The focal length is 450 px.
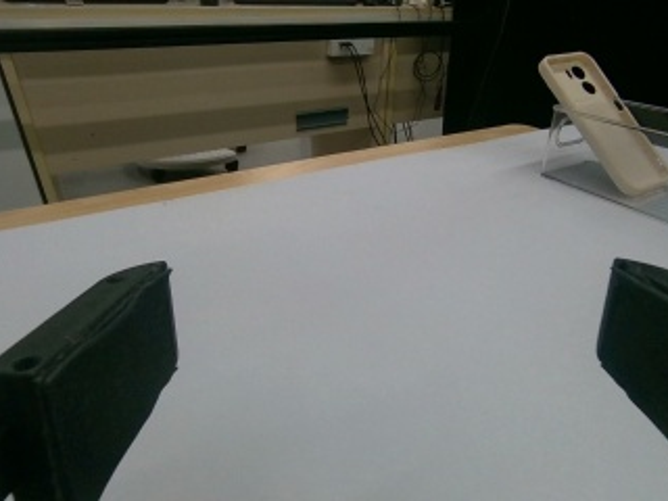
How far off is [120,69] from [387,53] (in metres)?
0.898

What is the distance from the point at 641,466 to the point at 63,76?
1.423m

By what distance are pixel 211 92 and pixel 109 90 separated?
0.287m

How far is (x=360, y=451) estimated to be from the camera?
19.1 centimetres

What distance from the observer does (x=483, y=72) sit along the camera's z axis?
1.466m

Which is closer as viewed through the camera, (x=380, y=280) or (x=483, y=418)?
(x=483, y=418)

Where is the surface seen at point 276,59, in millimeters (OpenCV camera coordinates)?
(-184, -611, 1448)

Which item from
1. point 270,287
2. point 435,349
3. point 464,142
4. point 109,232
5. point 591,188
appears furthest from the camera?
point 464,142

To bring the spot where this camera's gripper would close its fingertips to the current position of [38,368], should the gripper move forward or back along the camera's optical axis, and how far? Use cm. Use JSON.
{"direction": "back", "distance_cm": 5.6}

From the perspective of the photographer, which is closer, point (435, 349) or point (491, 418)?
point (491, 418)

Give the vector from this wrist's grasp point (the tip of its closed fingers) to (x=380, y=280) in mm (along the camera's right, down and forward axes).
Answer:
(21, 13, 193)

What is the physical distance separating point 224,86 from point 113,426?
1.474 metres

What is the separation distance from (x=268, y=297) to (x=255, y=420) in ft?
0.314

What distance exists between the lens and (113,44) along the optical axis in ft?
3.136

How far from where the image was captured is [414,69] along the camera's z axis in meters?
1.722

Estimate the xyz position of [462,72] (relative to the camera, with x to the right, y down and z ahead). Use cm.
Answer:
(43.1, -59.9, 151.2)

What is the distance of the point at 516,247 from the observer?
348 mm

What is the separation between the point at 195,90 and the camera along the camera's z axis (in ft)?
4.504

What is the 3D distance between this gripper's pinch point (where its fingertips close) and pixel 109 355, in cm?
6.4

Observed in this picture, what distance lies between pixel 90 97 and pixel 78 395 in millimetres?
1414

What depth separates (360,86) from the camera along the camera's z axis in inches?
64.65

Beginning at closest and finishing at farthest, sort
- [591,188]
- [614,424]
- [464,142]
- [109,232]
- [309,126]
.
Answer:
[614,424]
[109,232]
[591,188]
[464,142]
[309,126]

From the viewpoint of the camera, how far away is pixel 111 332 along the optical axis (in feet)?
0.231

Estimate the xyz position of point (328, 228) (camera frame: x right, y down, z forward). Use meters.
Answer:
(-0.004, -0.018, 0.372)

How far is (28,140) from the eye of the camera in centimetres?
121.4

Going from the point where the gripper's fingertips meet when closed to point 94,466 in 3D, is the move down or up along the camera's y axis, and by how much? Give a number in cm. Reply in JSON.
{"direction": "down", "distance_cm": 2.4}

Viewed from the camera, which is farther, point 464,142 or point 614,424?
point 464,142
